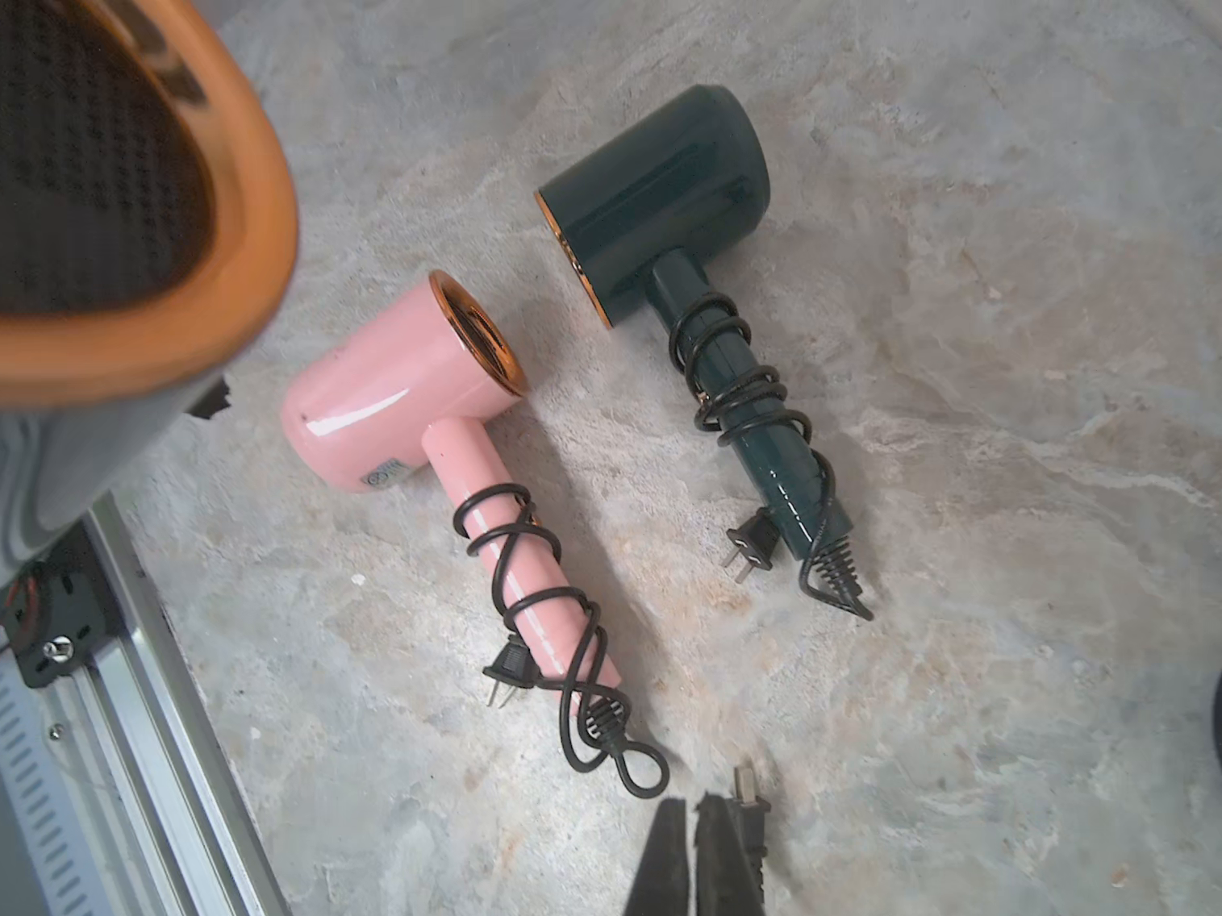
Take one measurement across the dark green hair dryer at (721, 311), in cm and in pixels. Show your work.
Real size ≈ 23.9 cm
Edge pixels: (627, 130), (852, 561)
Size in pixels = √((852 - 627)² + (561 - 130)²) = 486 px
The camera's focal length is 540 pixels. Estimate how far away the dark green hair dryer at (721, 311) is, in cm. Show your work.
Depth = focal length · real size / size in pixels = 540 · 23.9 / 486 = 26.6 cm
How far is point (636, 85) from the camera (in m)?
0.369
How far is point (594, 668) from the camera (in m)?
0.277
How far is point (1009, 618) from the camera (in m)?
0.288
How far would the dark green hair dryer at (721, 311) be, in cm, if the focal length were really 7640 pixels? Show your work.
Depth = focal length · real size / size in pixels = 7640 · 23.9 / 486 = 375.7 cm
